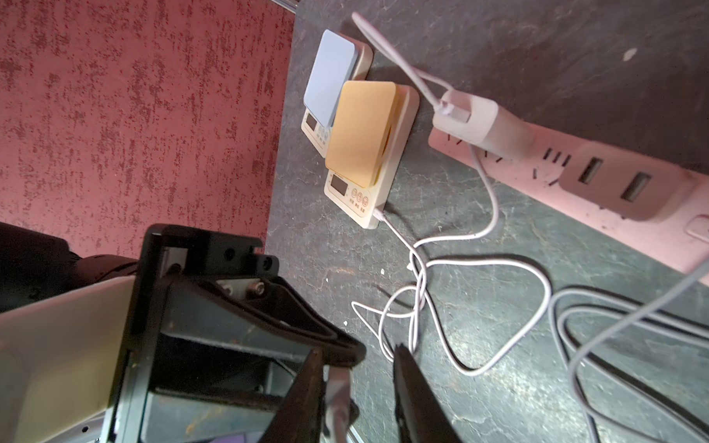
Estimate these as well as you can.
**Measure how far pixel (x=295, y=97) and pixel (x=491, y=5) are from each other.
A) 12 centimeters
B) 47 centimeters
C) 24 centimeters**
B

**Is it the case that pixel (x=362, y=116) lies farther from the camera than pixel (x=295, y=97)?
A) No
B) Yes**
A

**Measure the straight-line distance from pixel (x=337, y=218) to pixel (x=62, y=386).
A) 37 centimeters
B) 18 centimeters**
A

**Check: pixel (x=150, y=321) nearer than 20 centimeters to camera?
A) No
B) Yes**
B

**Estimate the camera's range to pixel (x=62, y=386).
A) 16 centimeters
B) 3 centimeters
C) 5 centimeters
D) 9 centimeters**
D

